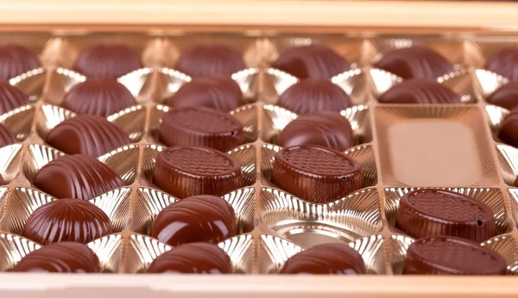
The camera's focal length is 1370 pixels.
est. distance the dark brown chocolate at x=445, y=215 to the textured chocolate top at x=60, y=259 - 12.8 centimeters
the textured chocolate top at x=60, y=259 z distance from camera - 42.6 centimeters
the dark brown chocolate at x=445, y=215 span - 3.3 centimeters
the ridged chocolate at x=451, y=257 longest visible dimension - 3.1 centimeters
